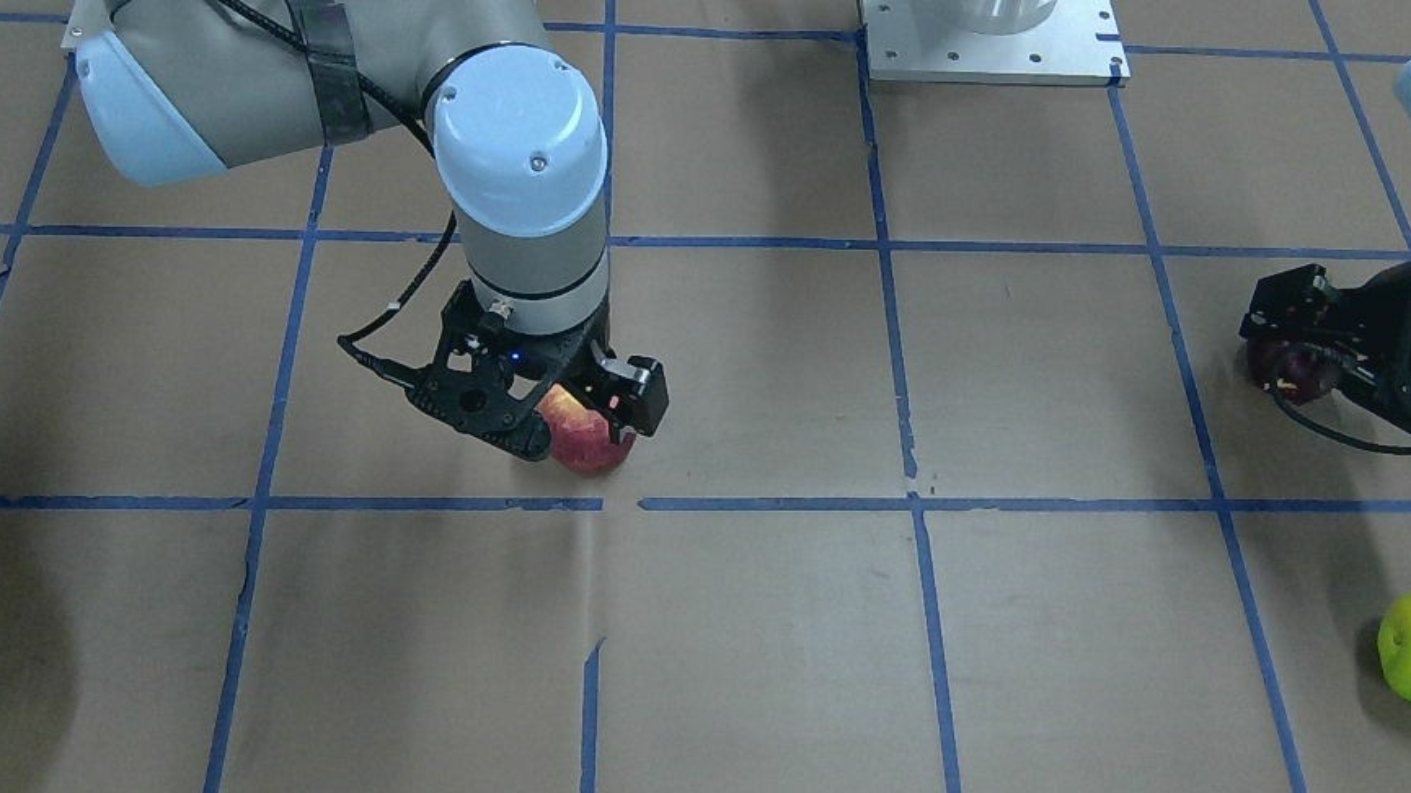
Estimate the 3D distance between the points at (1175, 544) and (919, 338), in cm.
24.9
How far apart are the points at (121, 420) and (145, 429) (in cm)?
2.1
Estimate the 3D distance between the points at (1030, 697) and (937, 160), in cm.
47.5
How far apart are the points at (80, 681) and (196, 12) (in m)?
0.49
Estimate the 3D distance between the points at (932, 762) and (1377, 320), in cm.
42.9
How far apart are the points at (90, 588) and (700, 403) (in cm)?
45.9
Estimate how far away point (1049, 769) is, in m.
0.77
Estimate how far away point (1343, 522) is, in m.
0.87
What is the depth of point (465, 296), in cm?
71.1
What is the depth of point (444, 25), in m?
0.55
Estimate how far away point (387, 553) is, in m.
0.83
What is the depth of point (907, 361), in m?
0.93
